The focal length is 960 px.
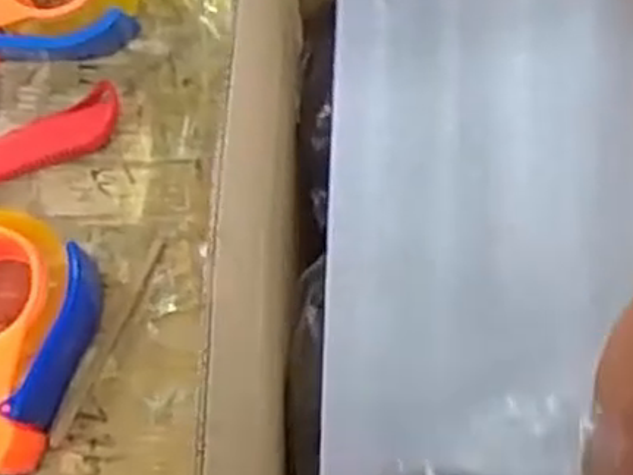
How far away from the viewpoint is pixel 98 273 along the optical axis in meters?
0.68

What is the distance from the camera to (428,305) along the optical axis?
765 millimetres

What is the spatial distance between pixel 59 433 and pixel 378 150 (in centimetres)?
31.7

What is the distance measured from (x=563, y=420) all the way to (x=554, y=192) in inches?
8.50

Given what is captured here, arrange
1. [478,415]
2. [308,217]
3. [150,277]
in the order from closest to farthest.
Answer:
[150,277]
[478,415]
[308,217]

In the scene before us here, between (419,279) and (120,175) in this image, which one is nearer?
(120,175)

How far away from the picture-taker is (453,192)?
2.526ft

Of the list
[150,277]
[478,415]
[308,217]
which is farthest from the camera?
[308,217]

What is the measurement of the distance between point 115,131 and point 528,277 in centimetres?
33.5

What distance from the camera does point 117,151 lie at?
69.9cm

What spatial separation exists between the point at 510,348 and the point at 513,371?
0.02 meters

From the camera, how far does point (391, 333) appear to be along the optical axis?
762 mm

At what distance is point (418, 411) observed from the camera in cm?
74.5

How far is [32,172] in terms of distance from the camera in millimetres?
699

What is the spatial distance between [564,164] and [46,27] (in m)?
0.40

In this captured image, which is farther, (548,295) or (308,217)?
(308,217)

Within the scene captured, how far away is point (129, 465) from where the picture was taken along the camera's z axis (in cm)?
63.3

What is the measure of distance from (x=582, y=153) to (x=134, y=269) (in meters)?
0.36

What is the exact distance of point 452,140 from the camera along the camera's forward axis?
0.77m

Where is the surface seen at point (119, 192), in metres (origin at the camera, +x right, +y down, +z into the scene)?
(-0.137, -0.032, 0.690)

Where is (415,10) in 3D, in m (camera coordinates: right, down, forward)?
(0.078, -0.178, 0.751)

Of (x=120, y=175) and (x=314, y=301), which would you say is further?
(x=314, y=301)

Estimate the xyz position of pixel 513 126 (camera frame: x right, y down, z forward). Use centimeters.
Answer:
(15.8, -8.9, 76.0)
